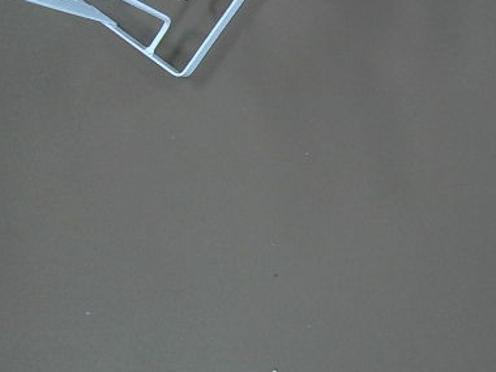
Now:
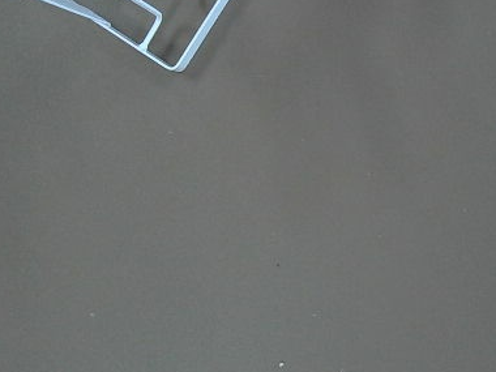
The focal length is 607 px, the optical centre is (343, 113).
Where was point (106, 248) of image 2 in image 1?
[104, 250]
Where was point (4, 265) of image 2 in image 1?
[1, 261]
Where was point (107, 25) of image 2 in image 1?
[113, 25]
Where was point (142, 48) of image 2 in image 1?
[149, 52]
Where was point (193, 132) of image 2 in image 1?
[197, 139]
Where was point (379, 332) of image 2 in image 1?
[372, 346]
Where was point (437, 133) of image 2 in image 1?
[442, 155]
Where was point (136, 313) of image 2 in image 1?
[132, 315]
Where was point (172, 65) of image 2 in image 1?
[179, 71]
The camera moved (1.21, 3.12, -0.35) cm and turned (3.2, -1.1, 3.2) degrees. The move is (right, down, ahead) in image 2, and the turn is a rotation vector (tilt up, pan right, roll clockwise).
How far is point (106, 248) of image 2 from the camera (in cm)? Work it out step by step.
In image 1: (104, 250)
Lens distortion: small
Corrected for the turn = (104, 250) rotated by (-3.2, 1.1, -3.2) degrees = (123, 298)
Parallax in y = 298 - 248 = 50 px
Pixels from centre = 298 - 113 = 185 px
Depth = (focal length × move down - pixels from centre × move ahead) / parallax = (607 × 3.12 - 185 × (-0.35)) / 50 = (1893.84 - (-64.75)) / 50 = 1958.59 / 50 = 39.2 cm
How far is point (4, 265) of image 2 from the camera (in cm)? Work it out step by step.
In image 1: (1, 261)
Lens distortion: small
Corrected for the turn = (1, 261) rotated by (-3.2, 1.1, -3.2) degrees = (21, 314)
Parallax in y = 314 - 265 = 49 px
Pixels from centre = 314 - 113 = 201 px
Depth = (focal length × move down - pixels from centre × move ahead) / parallax = (607 × 3.12 - 201 × (-0.35)) / 49 = (1893.84 - (-70.35)) / 49 = 1964.19 / 49 = 40.1 cm
